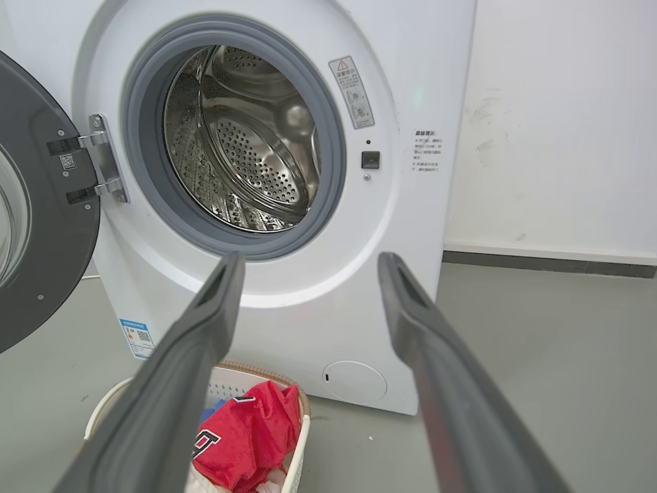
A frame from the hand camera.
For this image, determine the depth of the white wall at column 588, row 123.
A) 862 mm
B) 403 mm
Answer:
A
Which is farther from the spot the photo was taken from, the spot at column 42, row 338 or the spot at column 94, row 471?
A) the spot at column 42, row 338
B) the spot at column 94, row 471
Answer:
A
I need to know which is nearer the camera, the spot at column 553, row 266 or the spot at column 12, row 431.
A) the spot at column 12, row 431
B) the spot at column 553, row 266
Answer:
A
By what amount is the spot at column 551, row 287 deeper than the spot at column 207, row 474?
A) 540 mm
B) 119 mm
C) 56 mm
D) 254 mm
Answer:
A
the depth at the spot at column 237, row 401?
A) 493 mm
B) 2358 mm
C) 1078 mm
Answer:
A
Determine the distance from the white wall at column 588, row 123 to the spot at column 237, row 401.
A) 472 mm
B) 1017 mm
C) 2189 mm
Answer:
B
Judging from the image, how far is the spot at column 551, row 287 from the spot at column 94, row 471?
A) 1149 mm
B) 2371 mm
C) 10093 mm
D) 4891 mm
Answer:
A
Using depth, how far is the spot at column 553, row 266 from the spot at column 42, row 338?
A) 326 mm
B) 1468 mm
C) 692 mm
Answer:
B
